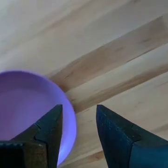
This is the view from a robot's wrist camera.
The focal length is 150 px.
How far is the purple plate located at (11, 109) from where the picture was taken? Answer: about 10.6 inches
Depth reading at the surface at (132, 69)? Answer: about 10.6 inches
Guess how far the surface at (49, 146) is from the lens. Answer: about 2.3 inches
What is the distance between the surface at (132, 69) and the purple plate located at (11, 109), measured point to point? Answer: about 9.0 inches
which one is more distant the surface at (128, 127) or the surface at (26, 72) Answer: the surface at (26, 72)
